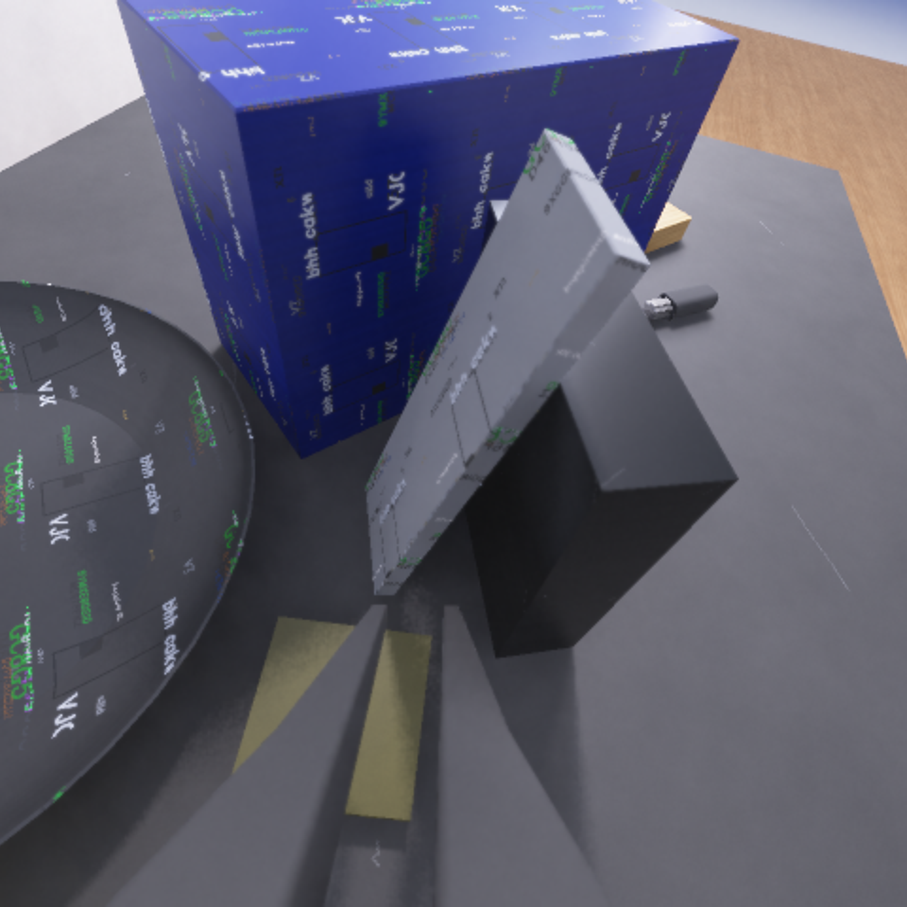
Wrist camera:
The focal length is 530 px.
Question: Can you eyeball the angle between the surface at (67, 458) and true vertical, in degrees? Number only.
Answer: 90

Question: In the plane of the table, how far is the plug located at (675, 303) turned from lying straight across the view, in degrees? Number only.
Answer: 26

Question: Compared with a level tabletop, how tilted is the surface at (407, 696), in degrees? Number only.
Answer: 0

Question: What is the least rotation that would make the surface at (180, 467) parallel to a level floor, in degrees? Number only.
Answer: 26

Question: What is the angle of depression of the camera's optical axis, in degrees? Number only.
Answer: 53

